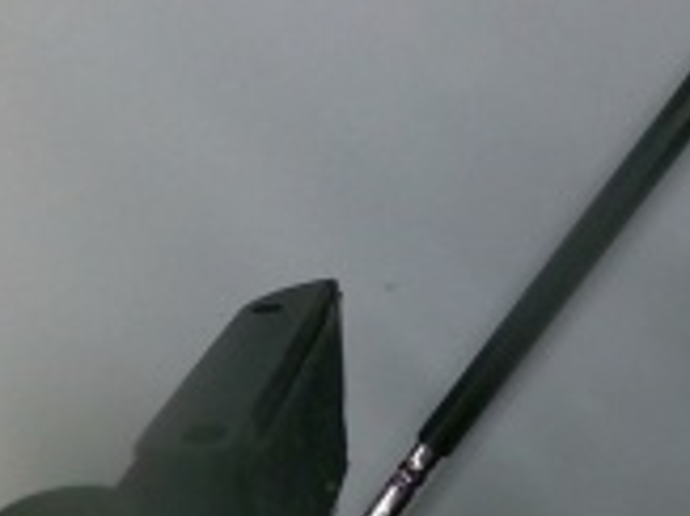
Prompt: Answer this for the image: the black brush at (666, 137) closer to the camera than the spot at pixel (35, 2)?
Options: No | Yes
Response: Yes

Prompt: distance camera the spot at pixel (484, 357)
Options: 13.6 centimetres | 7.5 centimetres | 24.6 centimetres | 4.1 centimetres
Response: 13.6 centimetres

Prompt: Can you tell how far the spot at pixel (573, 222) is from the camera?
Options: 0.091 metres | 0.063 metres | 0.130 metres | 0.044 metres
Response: 0.130 metres

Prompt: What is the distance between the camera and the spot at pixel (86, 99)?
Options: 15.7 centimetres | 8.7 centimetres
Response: 15.7 centimetres

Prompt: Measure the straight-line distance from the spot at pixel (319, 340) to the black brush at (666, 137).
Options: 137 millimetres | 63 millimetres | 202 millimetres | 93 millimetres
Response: 63 millimetres

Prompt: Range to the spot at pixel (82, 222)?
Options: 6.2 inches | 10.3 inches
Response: 6.2 inches

